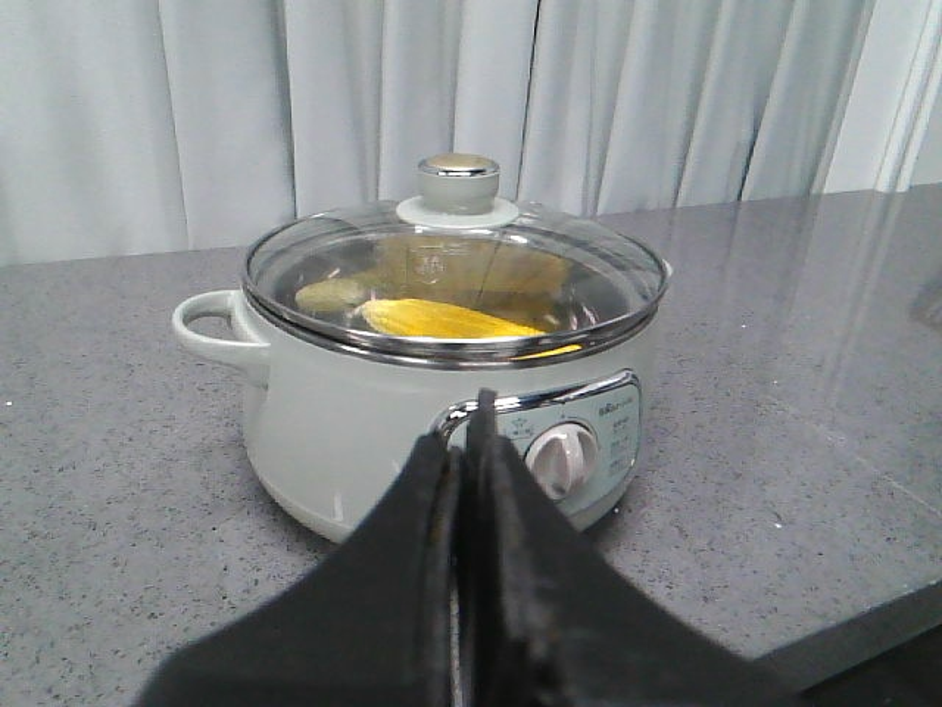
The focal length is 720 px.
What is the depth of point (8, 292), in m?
0.672
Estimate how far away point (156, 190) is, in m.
0.763
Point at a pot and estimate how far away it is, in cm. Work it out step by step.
Position in the image: (321, 320)
Endpoints: (207, 358), (653, 333)
Span in pixels = sqrt((653 - 207)**2 + (358 - 333)**2) = 447 px
Physical span ~ 22.5 cm
Depth = focal length * physical span / span in pixels = 720 * 22.5 / 447 = 36.2 cm
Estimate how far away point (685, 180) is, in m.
1.040
